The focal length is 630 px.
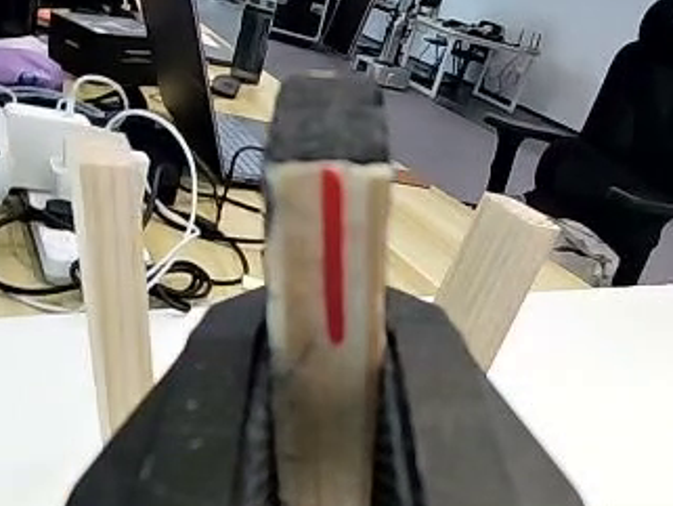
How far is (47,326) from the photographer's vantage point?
0.49m

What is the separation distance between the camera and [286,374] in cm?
7.2

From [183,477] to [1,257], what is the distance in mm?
576

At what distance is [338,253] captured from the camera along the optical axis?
0.219 ft

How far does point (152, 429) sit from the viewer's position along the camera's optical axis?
0.06m

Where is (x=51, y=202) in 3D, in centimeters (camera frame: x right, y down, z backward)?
(-27.1, -4.7, -60.5)

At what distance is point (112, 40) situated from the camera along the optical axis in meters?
1.18

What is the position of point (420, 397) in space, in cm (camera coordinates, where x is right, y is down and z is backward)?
(0.9, 1.6, -6.8)

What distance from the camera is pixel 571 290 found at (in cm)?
88.0

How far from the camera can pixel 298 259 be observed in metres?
0.07

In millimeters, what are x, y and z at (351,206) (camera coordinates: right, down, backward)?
(1, -5, -65)

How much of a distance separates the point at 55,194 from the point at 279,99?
60.0 cm

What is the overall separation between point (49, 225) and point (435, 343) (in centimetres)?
58.2

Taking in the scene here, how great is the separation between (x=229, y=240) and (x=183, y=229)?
0.175 feet

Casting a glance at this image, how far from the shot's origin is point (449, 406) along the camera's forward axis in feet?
0.22

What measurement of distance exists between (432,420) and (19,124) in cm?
63.1

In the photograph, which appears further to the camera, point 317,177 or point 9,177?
point 9,177

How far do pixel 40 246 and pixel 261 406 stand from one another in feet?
1.82

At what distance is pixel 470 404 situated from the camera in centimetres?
6.7
